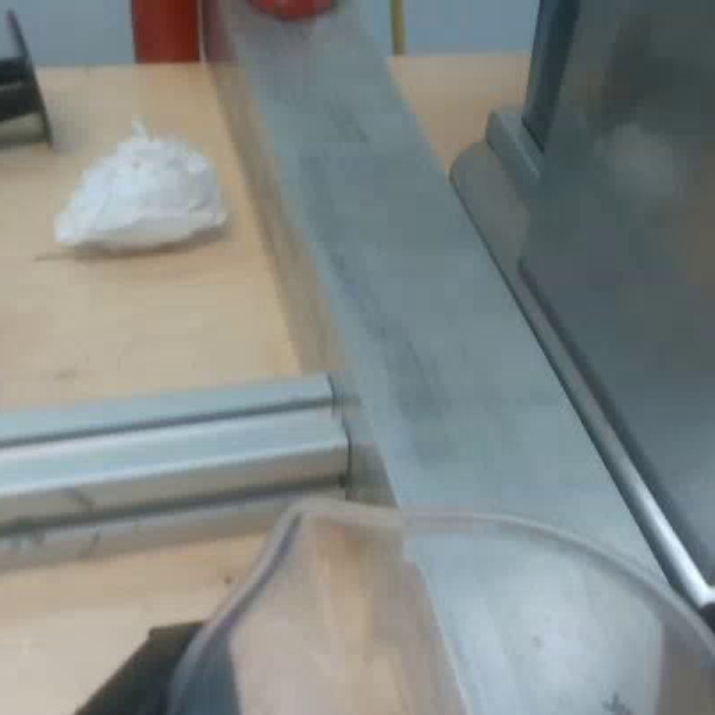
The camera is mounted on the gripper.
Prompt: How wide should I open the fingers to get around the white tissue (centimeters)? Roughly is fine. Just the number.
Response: 5

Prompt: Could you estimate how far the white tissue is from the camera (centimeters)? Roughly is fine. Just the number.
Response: 35

